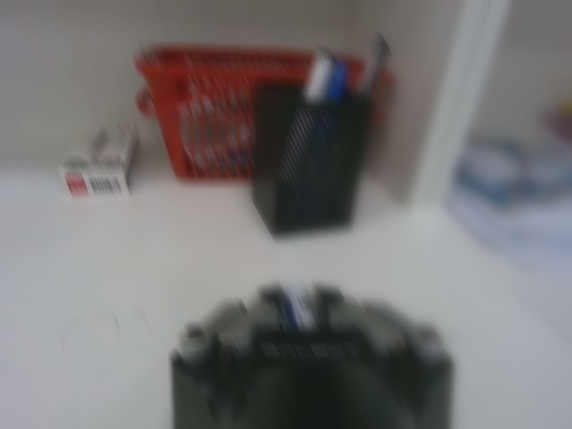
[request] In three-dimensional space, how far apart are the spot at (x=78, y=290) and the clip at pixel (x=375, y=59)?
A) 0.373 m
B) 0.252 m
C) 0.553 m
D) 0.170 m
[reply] B
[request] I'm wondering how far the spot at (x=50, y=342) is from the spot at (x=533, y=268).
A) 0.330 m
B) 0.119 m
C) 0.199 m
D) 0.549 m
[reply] A
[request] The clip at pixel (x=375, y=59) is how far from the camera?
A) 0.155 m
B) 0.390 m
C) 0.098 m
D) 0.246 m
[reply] D
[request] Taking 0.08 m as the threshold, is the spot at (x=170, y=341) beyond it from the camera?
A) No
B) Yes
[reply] B
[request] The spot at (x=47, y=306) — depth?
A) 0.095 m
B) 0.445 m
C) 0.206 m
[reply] C
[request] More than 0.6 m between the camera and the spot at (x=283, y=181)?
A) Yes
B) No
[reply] B
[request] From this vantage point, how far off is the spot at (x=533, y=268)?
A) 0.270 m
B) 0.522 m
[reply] A
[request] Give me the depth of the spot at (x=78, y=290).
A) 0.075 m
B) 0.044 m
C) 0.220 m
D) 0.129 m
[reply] C
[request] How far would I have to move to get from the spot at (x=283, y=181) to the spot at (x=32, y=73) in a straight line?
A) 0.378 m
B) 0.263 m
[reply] A
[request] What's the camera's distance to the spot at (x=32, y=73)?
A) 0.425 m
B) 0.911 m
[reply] A
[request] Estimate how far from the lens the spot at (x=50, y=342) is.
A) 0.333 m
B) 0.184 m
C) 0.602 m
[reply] B
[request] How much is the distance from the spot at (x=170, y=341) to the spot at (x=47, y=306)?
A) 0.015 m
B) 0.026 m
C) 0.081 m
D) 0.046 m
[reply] C
